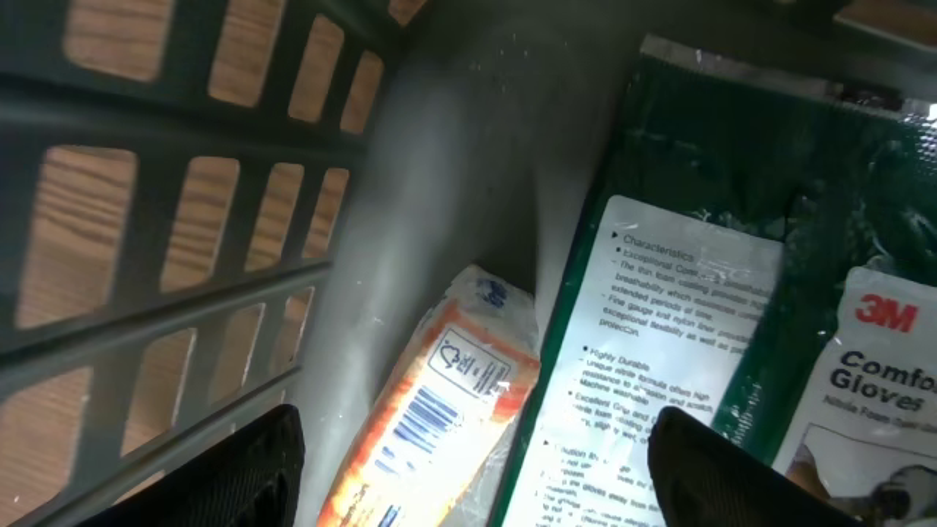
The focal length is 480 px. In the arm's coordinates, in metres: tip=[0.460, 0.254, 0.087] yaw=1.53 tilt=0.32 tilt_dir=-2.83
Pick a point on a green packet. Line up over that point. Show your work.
Green packet: pixel (763, 192)
Spot straight below the gripper: (490, 343)
Gap right in the image: about 0.077 m
Gap up in the image: about 0.048 m
Image right, in the arm's axes = (cos(yaw), sin(yaw)) = (cos(1.53), sin(1.53)) = (0.041, 0.999)
Image up, in the arm's axes = (-sin(yaw), cos(yaw)) = (-0.999, 0.041)
Move = gap right * image right + gap up * image up = 0.077 * (0.041, 0.999) + 0.048 * (-0.999, 0.041) = (-0.045, 0.079) m
New position = tip + move = (0.460, 0.254) + (-0.045, 0.079) = (0.415, 0.333) m
Distance to move = sqrt((-0.045)^2 + 0.079^2) = 0.091 m
Lined up before the move (within 0.02 m)? 0.091 >= 0.02, so no
